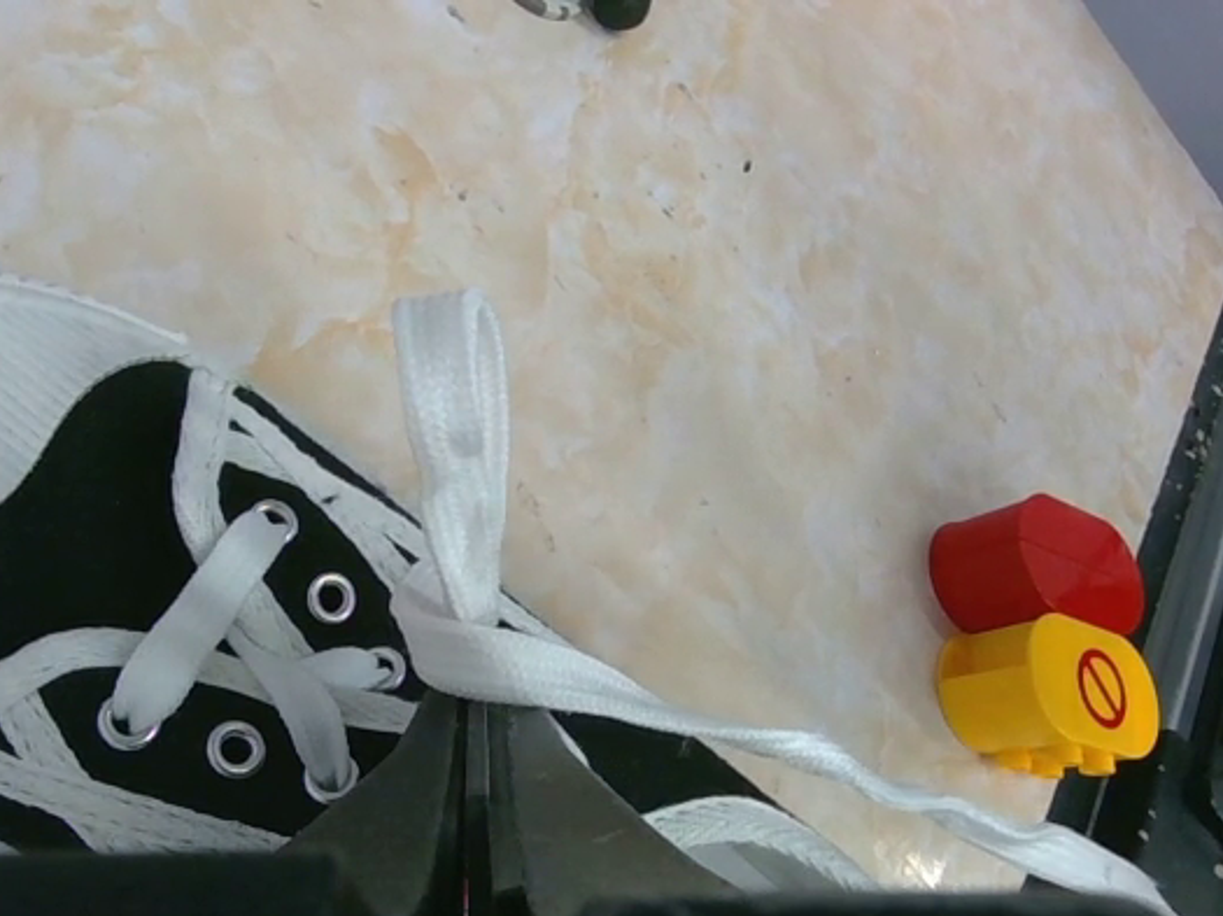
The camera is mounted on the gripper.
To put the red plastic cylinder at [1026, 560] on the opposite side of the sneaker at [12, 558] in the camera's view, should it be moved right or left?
left
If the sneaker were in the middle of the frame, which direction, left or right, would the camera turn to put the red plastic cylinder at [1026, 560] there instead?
right
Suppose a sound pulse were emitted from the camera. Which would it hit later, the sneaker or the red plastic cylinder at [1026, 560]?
the red plastic cylinder
